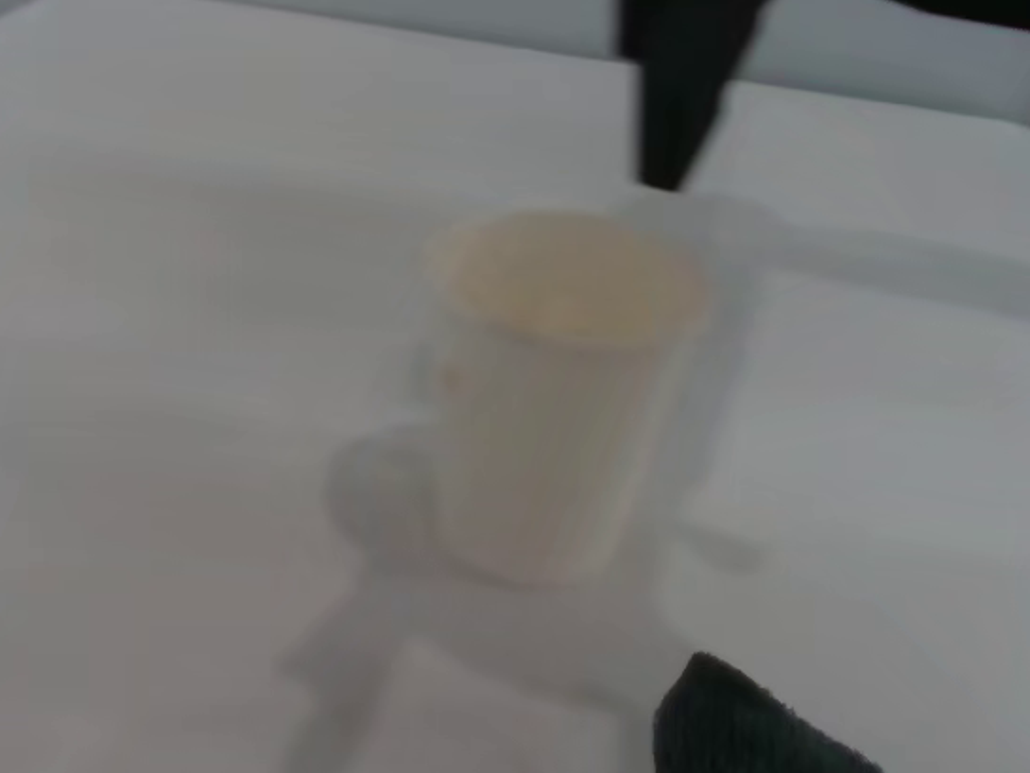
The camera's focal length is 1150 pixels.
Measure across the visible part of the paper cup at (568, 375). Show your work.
Physical span ≈ 10.2 cm
Opposite edges: (561, 582), (574, 211)
Apparent span = √((574 − 561)² + (582 − 211)²) = 371 px
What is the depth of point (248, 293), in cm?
42.3
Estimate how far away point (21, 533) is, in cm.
30.5
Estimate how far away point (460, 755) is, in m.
0.264
